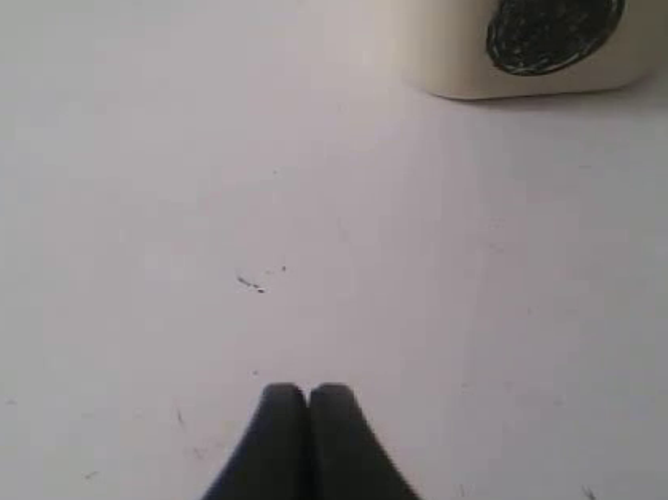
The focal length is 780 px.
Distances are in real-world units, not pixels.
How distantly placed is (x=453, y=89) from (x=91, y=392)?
24.9 centimetres

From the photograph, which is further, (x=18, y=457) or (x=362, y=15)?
(x=362, y=15)

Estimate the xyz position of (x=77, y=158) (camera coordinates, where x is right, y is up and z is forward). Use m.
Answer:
(-0.131, 0.047, 0.394)

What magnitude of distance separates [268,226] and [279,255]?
0.066 feet

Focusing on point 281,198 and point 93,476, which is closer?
point 93,476

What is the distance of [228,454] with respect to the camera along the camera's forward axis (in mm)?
273

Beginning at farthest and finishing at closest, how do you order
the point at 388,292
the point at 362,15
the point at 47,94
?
1. the point at 362,15
2. the point at 47,94
3. the point at 388,292

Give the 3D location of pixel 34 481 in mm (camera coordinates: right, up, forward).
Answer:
(-101, -78, 263)

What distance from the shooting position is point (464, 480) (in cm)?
26.9

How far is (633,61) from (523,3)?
8.3cm

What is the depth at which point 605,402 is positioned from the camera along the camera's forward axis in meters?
0.295

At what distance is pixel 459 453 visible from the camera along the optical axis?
277 millimetres

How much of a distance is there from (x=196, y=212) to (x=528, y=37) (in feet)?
0.620

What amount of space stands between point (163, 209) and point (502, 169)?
16.9 cm

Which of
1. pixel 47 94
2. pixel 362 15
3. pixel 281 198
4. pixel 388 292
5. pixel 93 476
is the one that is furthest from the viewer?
pixel 362 15

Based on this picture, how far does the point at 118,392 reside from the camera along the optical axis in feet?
0.951

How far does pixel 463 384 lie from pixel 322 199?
120 mm

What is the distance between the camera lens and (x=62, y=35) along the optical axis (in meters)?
0.486

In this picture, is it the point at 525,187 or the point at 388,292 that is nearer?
the point at 388,292

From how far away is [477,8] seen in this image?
1.264 ft

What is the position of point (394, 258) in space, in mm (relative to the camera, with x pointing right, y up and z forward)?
(27, -4, 347)

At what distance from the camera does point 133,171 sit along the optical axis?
0.388 metres

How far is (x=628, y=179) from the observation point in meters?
0.394
